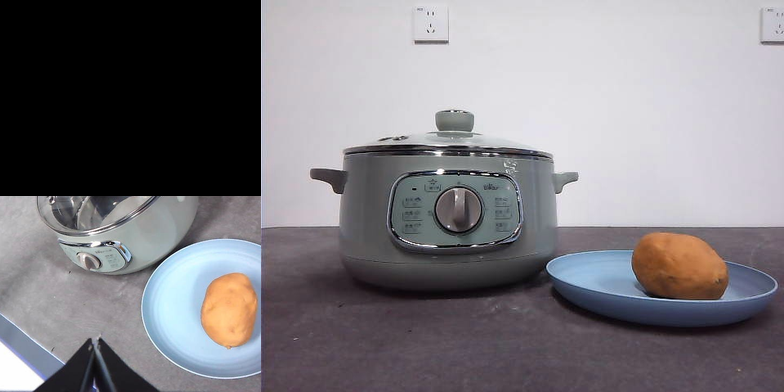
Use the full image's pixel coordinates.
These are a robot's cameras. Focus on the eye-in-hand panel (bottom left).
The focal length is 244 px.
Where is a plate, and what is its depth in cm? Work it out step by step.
Location: (172, 315)
Edge pixels: (202, 241), (202, 375)
Span in the image = 375 - 241 = 134 px
Real span ≈ 20.0 cm
Depth = focal length × real span / span in the image = 244 × 20.0 / 134 = 36.4 cm
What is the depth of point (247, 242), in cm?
34.9
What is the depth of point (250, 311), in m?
0.289
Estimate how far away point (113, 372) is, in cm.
9.2
